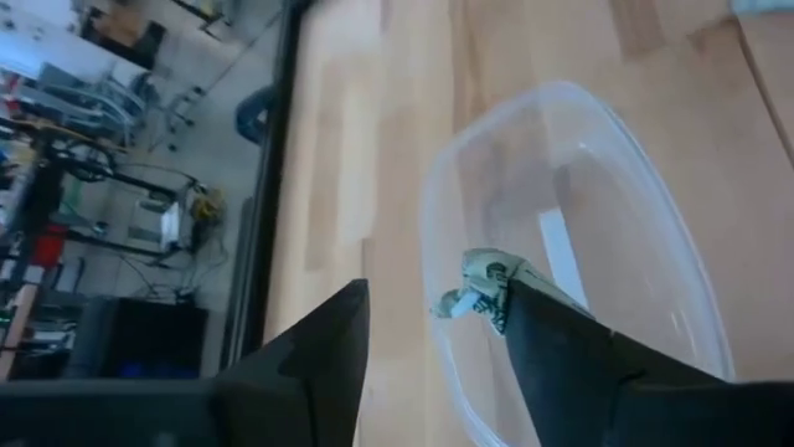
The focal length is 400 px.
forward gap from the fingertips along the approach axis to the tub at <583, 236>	7.2 centimeters
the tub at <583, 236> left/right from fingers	7.2 centimeters to the right
